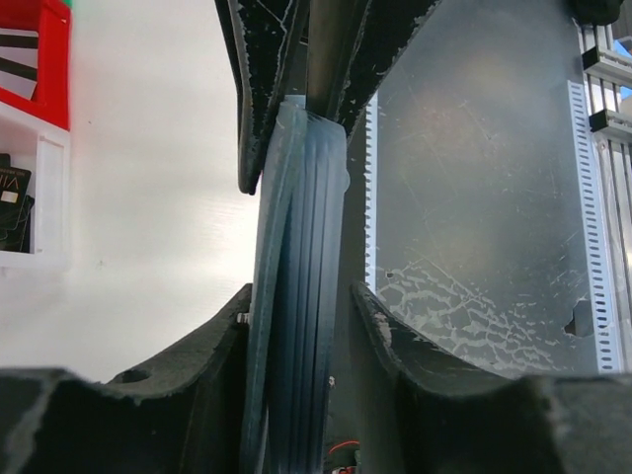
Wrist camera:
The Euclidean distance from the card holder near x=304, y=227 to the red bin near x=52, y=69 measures 37.4 centimeters.
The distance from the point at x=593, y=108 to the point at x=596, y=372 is 40.7 centimeters.
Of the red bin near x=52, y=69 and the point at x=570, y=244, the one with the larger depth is the point at x=570, y=244.
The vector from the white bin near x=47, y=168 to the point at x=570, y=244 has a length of 62.9 centimeters.
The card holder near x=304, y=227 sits 8.4 centimeters from the camera.
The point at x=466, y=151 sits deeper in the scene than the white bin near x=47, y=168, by 22.3 centimeters.
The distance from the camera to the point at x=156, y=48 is 43.5 centimeters.
